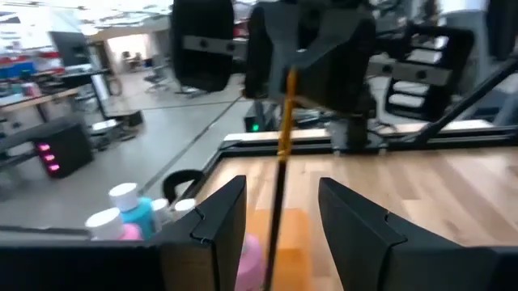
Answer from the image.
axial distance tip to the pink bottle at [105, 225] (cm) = 10.7
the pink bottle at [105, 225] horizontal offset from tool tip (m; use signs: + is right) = -0.156
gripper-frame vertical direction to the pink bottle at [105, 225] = down
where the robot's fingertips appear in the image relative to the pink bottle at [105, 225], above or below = above
